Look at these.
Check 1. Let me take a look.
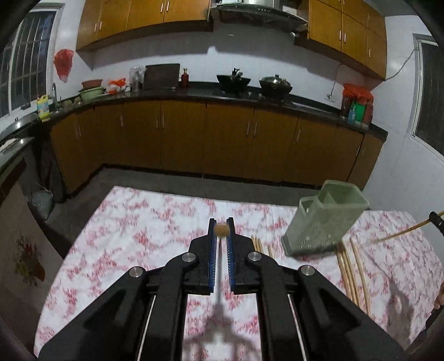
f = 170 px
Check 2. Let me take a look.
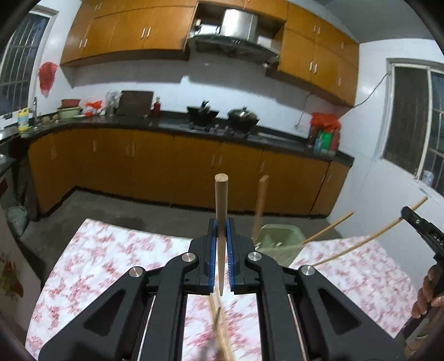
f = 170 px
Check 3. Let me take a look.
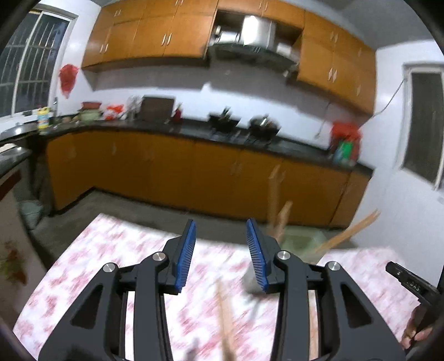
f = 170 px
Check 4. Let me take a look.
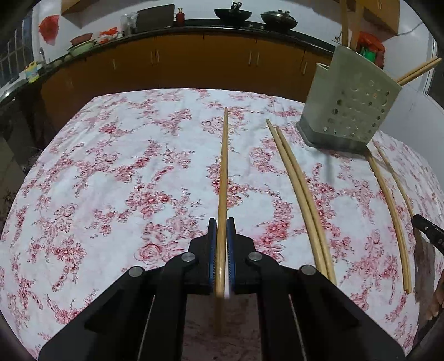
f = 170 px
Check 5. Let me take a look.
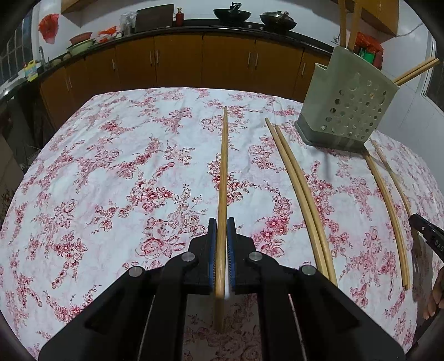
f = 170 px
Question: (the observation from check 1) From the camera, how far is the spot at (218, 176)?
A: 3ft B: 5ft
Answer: B

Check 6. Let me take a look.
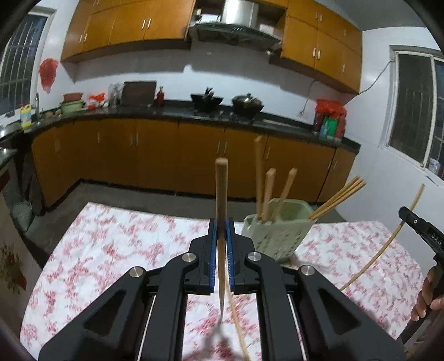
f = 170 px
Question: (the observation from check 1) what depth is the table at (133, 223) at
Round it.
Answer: 1ft

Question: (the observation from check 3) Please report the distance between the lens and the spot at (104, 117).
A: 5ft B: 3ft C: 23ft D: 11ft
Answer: A

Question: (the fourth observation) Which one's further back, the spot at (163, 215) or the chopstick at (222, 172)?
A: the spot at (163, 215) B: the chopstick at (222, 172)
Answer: B

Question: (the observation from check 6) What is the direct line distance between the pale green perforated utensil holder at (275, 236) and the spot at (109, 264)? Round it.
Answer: 1ft

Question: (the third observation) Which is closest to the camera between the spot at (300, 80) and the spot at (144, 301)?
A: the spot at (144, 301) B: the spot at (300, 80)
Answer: A

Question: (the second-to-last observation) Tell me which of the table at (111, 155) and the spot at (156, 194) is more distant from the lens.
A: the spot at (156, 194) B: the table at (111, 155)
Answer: B

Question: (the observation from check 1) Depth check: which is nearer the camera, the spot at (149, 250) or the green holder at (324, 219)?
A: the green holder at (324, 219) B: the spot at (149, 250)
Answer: A

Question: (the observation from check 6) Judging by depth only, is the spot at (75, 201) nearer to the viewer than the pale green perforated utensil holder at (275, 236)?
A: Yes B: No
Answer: B

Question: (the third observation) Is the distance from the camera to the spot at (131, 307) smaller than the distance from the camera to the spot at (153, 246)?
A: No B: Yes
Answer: B

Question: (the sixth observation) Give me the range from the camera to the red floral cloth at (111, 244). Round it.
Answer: 1ft

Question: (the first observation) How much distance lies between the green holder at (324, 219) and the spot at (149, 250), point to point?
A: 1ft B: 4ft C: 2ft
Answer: A

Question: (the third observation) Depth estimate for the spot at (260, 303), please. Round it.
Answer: 1ft

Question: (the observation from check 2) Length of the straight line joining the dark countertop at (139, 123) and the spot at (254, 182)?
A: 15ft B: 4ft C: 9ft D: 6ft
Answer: B

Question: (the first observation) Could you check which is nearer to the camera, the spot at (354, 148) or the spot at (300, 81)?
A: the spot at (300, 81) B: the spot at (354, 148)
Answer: B

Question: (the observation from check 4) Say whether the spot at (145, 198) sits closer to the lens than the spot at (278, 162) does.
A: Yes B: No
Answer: A

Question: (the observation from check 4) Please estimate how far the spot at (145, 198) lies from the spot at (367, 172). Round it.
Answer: 1ft

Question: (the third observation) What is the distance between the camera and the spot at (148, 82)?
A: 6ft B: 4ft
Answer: A

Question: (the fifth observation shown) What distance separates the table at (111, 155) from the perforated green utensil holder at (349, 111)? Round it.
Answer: 1ft

